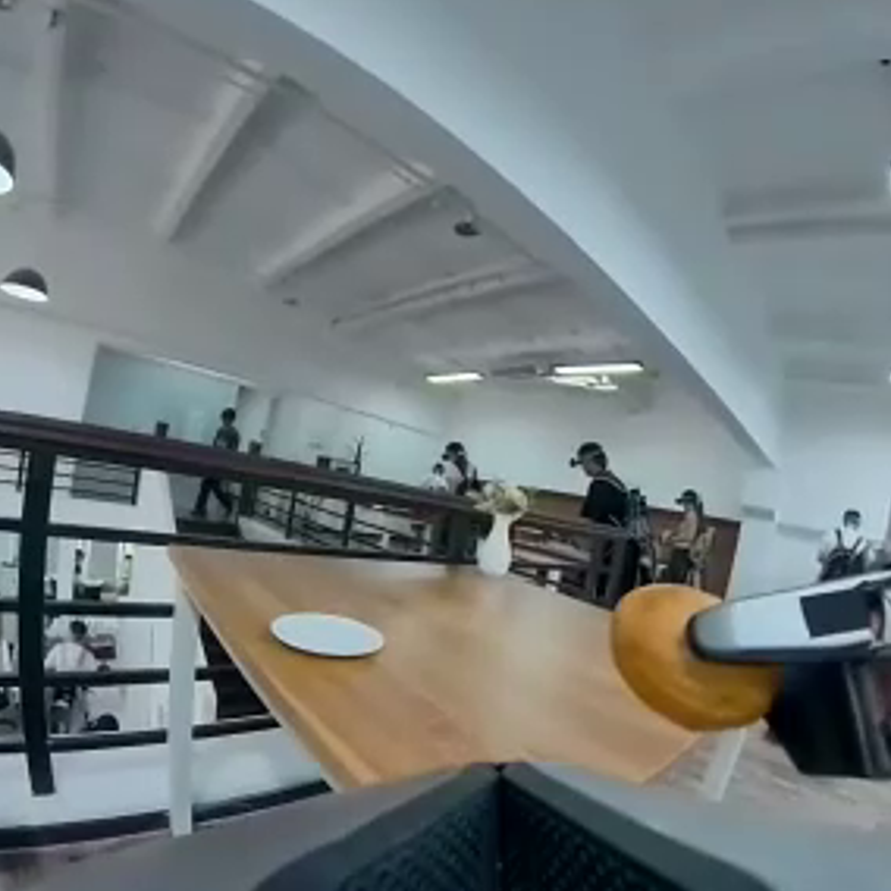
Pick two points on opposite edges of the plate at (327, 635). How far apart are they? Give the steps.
Physical size ≈ 15.4 cm
Edges: (270, 626), (382, 645)
Apparent size = √((382 − 270)² + (645 − 626)²) = 114 px
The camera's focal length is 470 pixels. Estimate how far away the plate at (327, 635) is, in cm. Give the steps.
Depth = focal length × physical size ÷ apparent size = 470 × 15.4 ÷ 114 = 63.5 cm
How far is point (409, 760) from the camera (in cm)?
38.4
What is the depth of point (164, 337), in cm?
515.8
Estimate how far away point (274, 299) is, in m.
5.961
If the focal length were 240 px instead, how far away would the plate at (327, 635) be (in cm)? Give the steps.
Depth = focal length × physical size ÷ apparent size = 240 × 15.4 ÷ 114 = 32.4 cm
